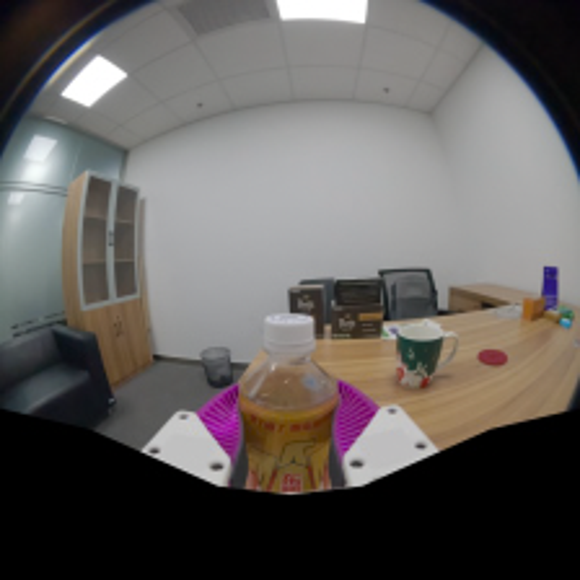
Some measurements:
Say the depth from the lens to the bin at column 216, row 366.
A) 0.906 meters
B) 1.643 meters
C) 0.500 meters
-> B)
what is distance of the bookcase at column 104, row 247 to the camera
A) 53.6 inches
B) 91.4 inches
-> A)
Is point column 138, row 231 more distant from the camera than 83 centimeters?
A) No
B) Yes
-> B)
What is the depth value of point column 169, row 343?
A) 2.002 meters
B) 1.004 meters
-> A)
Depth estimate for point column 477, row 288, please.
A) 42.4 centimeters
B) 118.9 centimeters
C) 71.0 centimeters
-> B)
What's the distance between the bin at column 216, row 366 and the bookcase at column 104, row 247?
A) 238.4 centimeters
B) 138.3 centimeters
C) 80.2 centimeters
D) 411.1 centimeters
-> B)
